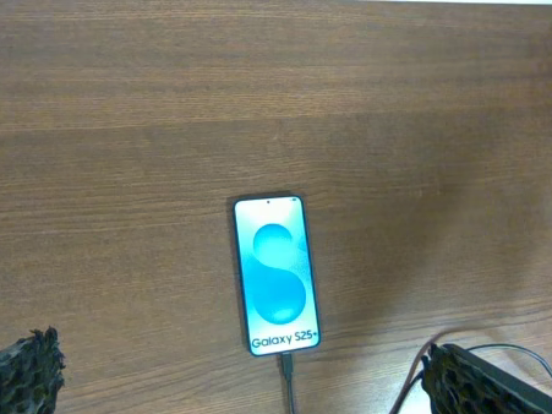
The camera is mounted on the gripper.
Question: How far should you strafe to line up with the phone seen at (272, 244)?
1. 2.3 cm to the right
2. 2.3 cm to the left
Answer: 1.

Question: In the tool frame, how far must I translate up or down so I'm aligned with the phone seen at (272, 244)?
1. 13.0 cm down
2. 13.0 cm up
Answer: 1.

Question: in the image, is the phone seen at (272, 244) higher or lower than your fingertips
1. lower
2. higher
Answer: 2.

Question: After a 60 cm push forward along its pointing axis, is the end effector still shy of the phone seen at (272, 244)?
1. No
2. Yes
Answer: 1.

